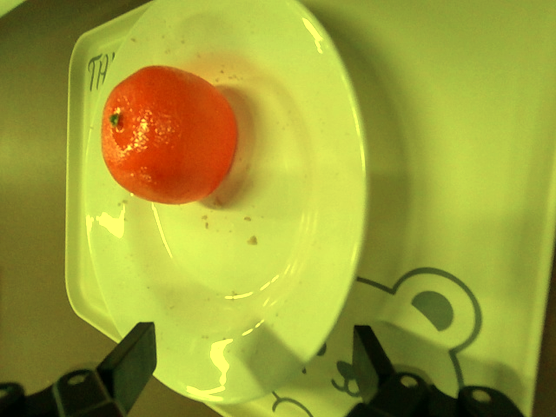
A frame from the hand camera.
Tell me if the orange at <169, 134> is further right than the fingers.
no
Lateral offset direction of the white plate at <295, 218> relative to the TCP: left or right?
right
